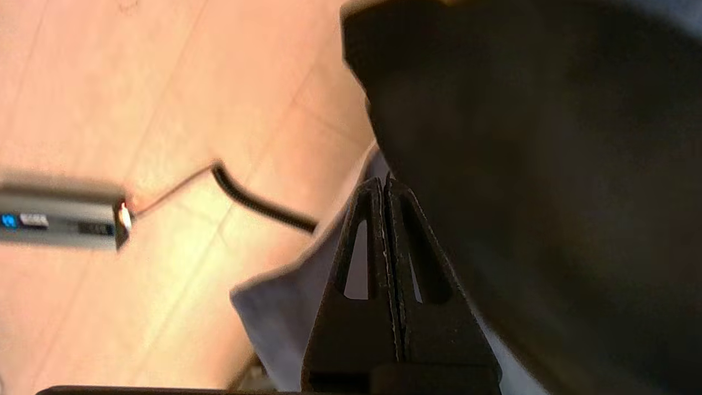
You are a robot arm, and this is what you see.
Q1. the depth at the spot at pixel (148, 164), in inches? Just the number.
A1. 28.4

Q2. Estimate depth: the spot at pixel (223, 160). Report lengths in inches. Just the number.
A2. 28.8

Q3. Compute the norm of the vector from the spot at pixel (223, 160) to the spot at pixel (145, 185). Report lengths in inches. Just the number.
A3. 6.8

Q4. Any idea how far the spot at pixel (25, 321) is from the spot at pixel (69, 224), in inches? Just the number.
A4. 10.7

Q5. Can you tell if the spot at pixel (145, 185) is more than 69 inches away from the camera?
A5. No.

